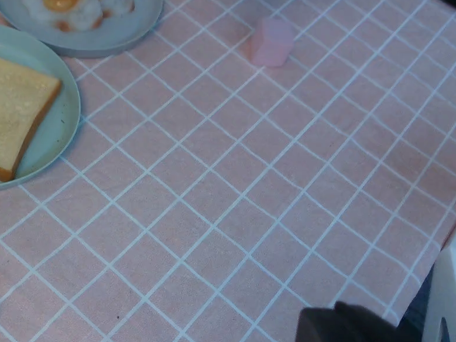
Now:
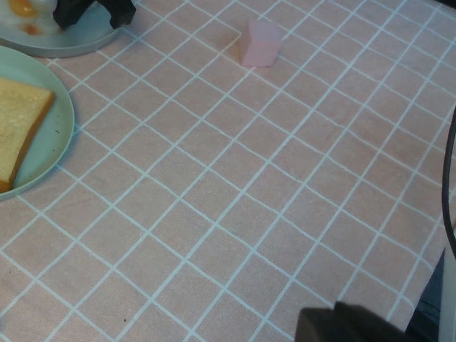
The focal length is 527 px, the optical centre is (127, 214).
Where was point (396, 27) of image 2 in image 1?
[409, 34]
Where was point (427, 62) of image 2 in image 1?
[436, 73]
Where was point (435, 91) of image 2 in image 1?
[440, 103]
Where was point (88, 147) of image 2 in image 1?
[93, 139]
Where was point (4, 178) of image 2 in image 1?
[7, 167]
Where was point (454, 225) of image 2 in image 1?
[446, 241]
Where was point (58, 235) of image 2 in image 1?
[58, 227]
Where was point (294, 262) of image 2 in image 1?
[287, 270]
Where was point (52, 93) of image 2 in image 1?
[60, 81]
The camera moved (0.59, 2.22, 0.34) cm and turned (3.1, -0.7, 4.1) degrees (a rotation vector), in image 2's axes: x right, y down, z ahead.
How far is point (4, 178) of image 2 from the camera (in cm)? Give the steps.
In image 1: (7, 167)
Lens distortion: small
Corrected for the turn = (7, 167) rotated by (-3.1, 0.7, -4.1) degrees = (12, 204)
Shift in y = 204 − 178 = 26 px
Pixels from centre = 204 − 214 = -10 px
Depth = (focal length × move down − pixels from centre × move ahead) ÷ shift = (527 × 2.22 − (-10) × 0.34) ÷ 26 = (1169.94 − (-3.4)) ÷ 26 = 1173.34 ÷ 26 = 45.1 cm
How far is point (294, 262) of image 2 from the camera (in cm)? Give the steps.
In image 1: (287, 270)
Lens distortion: small
Corrected for the turn = (287, 270) rotated by (-3.1, 0.7, -4.1) degrees = (300, 287)
Shift in y = 287 − 262 = 25 px
Pixels from centre = 287 − 214 = 73 px
Depth = (focal length × move down − pixels from centre × move ahead) ÷ shift = (527 × 2.22 − 73 × 0.34) ÷ 25 = (1169.94 − 24.82) ÷ 25 = 1145.12 ÷ 25 = 45.8 cm
